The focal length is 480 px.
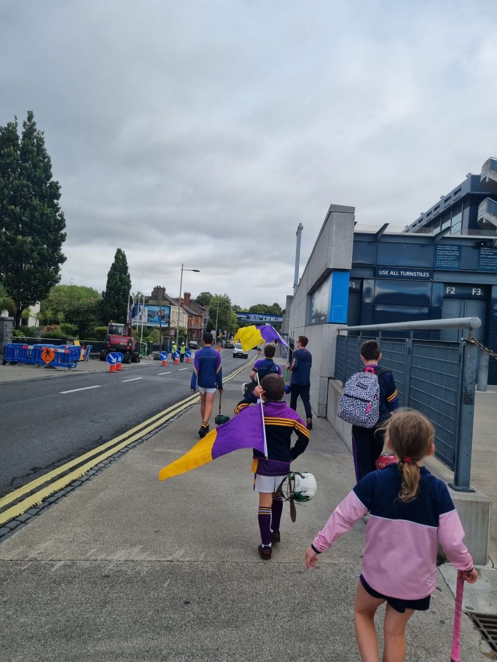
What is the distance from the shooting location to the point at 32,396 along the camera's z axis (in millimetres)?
12688

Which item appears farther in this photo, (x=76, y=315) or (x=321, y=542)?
(x=76, y=315)

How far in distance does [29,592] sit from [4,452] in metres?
4.21

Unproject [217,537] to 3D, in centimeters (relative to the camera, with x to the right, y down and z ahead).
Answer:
(-27, 181, 420)

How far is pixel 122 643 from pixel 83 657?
218 mm

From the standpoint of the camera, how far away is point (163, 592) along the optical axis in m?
3.27

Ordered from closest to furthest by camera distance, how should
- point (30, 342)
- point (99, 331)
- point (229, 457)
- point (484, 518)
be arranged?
point (484, 518) < point (229, 457) < point (30, 342) < point (99, 331)

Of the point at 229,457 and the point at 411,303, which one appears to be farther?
the point at 411,303

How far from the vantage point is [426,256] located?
13.8 metres

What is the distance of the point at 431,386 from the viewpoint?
457 centimetres

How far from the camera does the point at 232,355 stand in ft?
203

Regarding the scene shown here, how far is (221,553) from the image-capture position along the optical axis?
3904 mm

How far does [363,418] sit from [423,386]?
105 centimetres

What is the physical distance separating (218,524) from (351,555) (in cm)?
125

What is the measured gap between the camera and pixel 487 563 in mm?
3836

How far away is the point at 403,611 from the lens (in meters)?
2.20

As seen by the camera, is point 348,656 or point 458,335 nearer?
point 348,656

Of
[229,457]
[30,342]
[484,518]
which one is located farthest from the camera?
[30,342]

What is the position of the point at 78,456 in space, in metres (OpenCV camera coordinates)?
(-2.43, 1.80, 6.84)

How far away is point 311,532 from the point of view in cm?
441

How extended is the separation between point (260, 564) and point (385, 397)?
1801 mm

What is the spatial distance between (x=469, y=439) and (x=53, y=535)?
356 cm

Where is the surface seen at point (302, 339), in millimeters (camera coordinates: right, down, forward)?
(990, 156, 8750)
